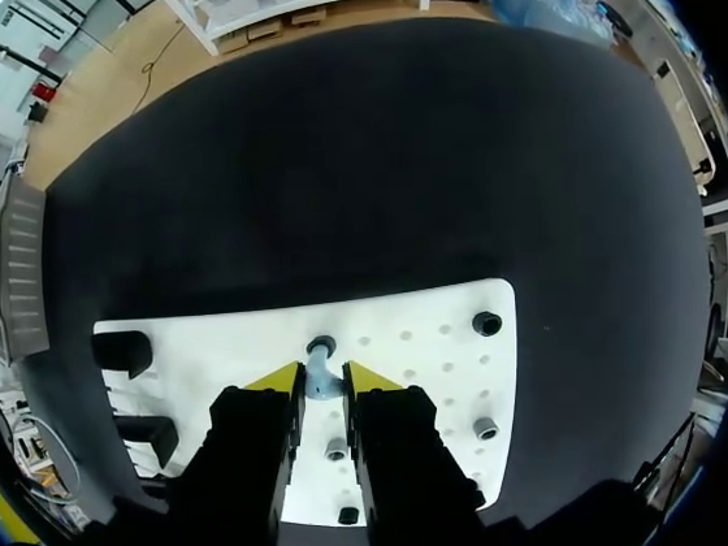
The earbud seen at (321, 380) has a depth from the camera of 0.090 m.
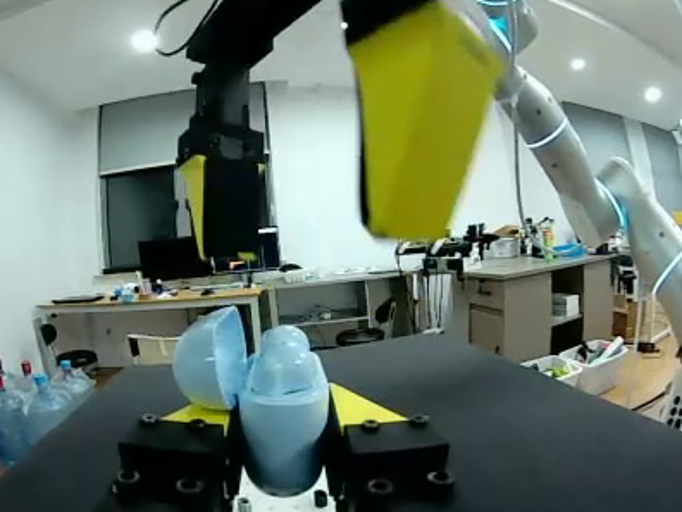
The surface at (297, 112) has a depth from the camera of 2.969 m.
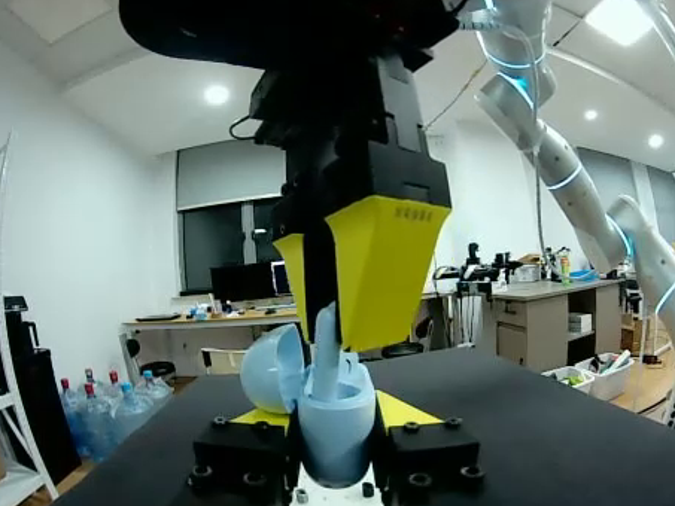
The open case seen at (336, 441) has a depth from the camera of 0.076 m.
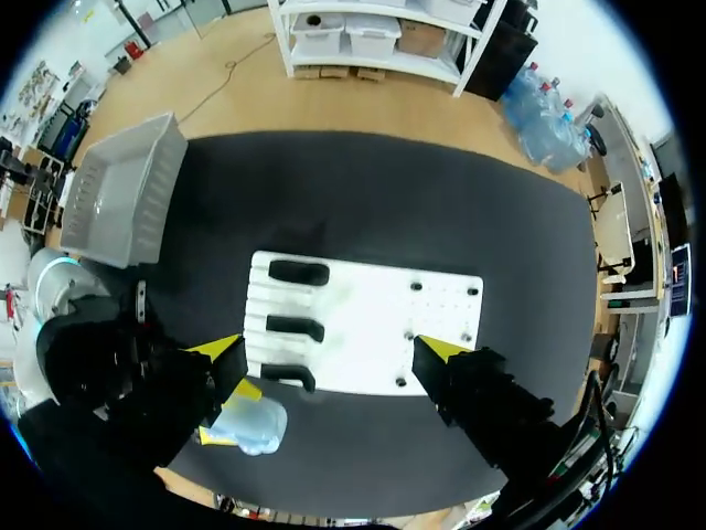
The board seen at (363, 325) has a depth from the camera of 0.261 m.
